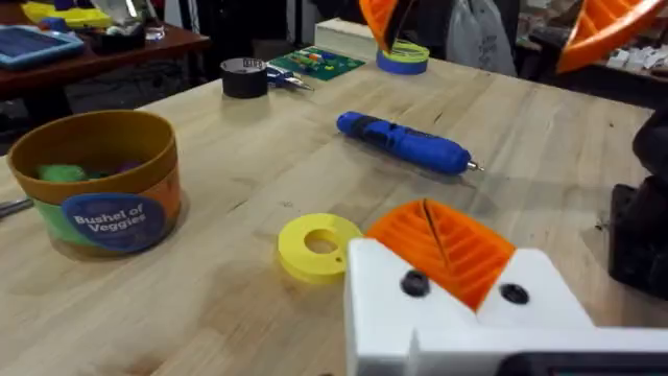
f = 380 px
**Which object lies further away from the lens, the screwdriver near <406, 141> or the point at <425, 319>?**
The screwdriver near <406, 141>

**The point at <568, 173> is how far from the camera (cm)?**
54.5cm

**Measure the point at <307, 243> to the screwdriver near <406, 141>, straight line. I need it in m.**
0.225m

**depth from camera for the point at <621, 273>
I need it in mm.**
383mm

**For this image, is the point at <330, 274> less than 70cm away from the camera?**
Yes

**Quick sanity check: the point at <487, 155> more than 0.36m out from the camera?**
Yes

